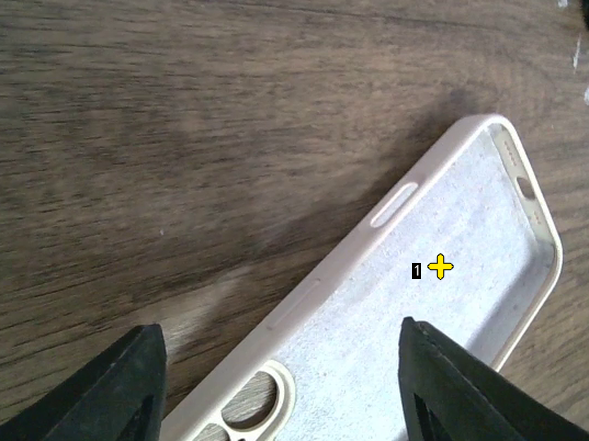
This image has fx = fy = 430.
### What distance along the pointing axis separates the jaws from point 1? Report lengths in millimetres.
approximately 49 millimetres

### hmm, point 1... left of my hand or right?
right

